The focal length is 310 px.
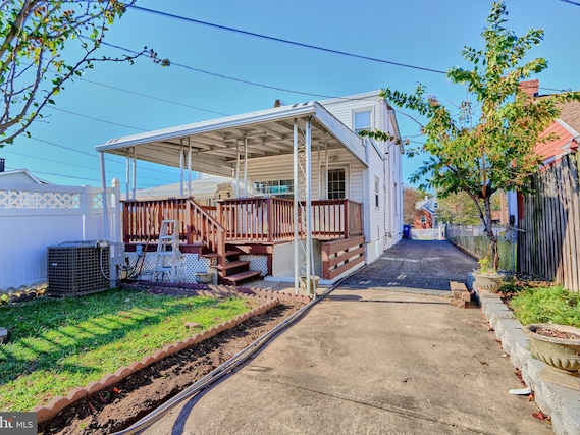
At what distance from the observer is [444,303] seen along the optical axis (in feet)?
17.5

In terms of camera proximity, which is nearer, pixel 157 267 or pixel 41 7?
pixel 41 7

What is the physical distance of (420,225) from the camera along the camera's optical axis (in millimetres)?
44041

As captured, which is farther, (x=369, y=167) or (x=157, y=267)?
(x=369, y=167)

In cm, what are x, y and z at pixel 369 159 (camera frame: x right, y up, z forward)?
(256, 187, 1004)

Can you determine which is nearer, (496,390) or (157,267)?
(496,390)

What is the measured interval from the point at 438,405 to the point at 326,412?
0.85 meters

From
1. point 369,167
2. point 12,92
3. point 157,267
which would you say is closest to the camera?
point 12,92

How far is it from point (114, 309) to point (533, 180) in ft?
25.1

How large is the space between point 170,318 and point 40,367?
1.57 m

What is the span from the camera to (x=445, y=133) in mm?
5575

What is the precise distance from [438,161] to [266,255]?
409cm

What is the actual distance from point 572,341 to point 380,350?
174cm

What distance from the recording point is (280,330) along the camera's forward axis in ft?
13.5

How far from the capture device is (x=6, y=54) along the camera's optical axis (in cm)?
270

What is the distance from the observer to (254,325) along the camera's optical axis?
4262 mm

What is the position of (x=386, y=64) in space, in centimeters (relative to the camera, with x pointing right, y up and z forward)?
(296, 468, 954)

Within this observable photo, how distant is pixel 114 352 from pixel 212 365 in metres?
1.01

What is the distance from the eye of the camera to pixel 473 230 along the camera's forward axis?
1325cm

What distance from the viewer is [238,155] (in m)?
8.58

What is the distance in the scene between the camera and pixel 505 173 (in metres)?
5.31

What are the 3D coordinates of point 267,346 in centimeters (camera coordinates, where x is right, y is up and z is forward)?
(-26, -148, 358)

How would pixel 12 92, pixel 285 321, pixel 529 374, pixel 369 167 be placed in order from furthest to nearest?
pixel 369 167, pixel 285 321, pixel 529 374, pixel 12 92
